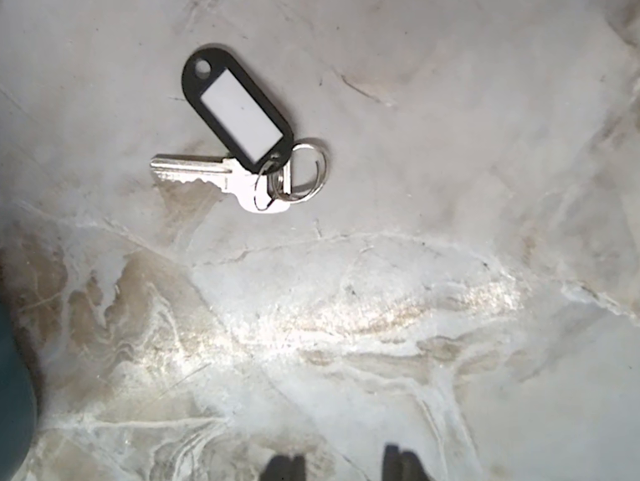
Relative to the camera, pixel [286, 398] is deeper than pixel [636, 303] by 3.2 centimeters.
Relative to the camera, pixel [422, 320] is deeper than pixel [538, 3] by 4.0 centimeters.
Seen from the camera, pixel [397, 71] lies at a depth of 18.9 centimeters.
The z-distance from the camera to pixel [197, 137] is 20.6 centimeters.
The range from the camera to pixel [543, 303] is 20.7 centimeters.
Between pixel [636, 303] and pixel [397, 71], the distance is 11.6 centimeters.
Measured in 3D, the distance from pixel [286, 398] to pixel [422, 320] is 6.2 centimeters.
